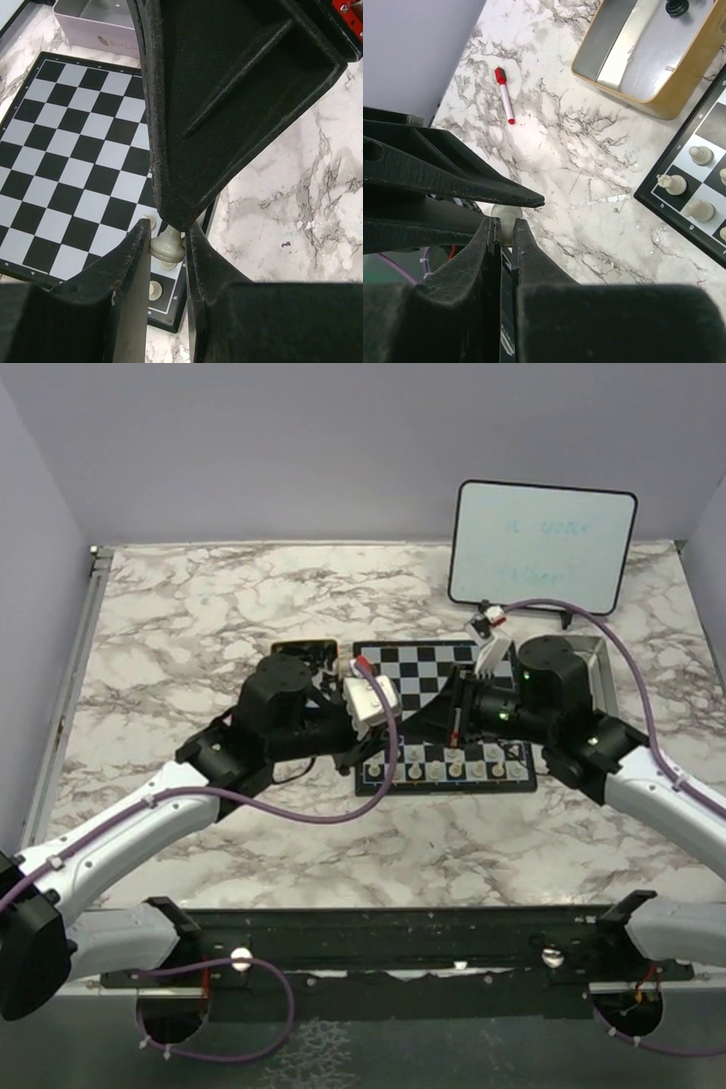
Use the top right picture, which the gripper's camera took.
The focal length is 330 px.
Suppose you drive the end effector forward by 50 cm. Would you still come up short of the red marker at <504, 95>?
Nope.
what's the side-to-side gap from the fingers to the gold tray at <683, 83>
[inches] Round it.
6 in to the right.
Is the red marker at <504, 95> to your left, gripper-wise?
Yep.
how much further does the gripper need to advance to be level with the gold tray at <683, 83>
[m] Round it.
0.17 m.
